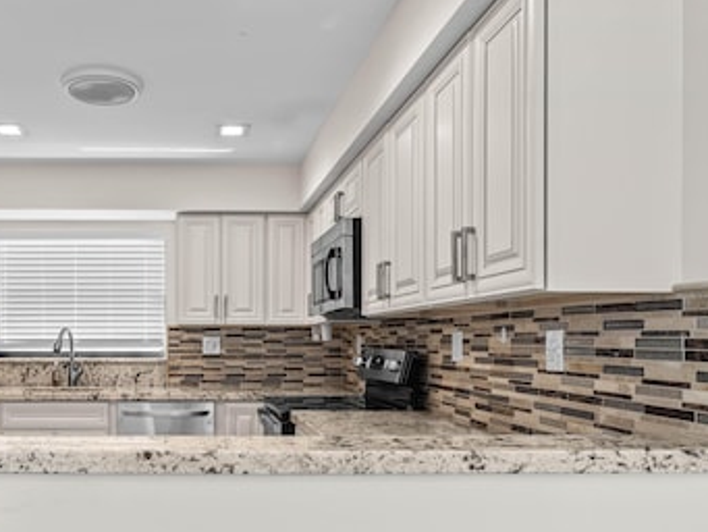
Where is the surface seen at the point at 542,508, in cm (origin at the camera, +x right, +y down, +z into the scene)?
(35, 46, 133)

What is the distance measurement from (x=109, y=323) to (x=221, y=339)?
33.6 inches

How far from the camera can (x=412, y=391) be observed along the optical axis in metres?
3.33

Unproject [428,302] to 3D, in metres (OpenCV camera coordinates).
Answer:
(0.23, 0.13, 2.36)

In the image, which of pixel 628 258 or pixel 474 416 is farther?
pixel 474 416

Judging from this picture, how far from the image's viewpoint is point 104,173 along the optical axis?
449 cm

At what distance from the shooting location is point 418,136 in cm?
247

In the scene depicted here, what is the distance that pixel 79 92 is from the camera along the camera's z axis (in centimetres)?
309

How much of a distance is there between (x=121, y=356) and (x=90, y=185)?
1265 millimetres

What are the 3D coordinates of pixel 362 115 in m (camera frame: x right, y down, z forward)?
(0.02, -0.62, 2.99)

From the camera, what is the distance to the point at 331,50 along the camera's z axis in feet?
9.60

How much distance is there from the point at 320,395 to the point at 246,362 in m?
0.97

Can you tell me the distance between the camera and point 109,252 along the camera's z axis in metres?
4.93

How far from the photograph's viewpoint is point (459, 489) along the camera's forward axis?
51.2 inches

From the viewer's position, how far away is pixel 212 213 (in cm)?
467

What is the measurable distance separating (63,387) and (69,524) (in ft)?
12.5

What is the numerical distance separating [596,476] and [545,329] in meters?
0.96

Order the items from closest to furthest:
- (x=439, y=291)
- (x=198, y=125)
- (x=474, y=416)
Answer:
(x=439, y=291)
(x=474, y=416)
(x=198, y=125)

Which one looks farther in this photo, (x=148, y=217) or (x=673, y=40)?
(x=148, y=217)

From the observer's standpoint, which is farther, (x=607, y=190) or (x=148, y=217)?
(x=148, y=217)

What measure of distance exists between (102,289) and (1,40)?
2560 millimetres

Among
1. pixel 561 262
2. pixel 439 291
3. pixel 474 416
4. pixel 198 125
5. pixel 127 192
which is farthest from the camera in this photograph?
pixel 127 192

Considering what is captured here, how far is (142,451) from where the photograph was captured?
120 cm
